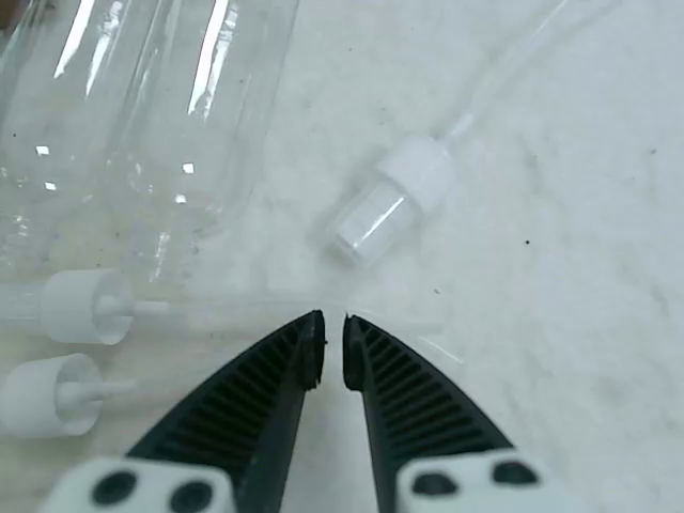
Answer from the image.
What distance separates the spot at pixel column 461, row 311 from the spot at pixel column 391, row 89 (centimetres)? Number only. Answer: 8.4
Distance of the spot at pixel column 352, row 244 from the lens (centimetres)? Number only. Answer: 14.6
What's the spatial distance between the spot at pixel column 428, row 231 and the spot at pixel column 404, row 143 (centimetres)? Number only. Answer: 3.0
